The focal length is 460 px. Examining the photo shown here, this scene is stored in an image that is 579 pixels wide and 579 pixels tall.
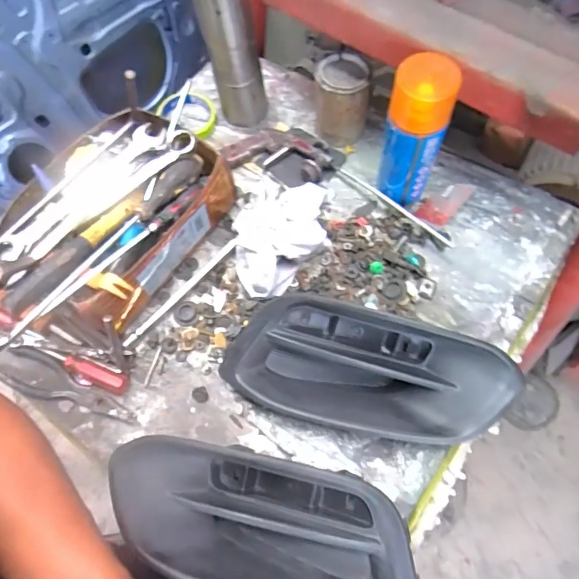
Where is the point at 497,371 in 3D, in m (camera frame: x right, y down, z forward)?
(0.213, 0.084, 0.476)

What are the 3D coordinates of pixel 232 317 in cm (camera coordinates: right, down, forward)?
(-7.2, 3.5, 58.3)

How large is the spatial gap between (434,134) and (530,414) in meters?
0.998

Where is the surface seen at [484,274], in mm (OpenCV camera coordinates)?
(243, -19, 578)

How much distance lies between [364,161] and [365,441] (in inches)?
15.02

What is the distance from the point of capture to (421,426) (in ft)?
1.600

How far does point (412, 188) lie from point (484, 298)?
164mm

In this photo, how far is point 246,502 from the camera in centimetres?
46.2

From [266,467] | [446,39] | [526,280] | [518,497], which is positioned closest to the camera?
[266,467]

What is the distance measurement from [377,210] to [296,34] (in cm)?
64.9

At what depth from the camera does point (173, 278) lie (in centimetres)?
61.3

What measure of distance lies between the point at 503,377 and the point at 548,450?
92.2 centimetres

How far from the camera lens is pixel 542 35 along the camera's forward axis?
0.516m

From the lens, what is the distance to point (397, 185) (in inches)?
24.08

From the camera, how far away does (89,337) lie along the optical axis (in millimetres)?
579

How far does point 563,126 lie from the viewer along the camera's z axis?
1.537 ft

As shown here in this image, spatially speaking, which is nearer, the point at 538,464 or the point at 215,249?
the point at 215,249

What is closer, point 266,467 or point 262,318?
point 266,467

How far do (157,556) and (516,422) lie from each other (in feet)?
3.568

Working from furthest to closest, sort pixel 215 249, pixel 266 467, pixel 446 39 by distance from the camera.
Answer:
pixel 215 249
pixel 446 39
pixel 266 467

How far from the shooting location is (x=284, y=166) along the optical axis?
667 millimetres

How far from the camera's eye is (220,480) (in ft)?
1.571

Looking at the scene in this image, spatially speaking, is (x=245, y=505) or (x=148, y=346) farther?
(x=148, y=346)
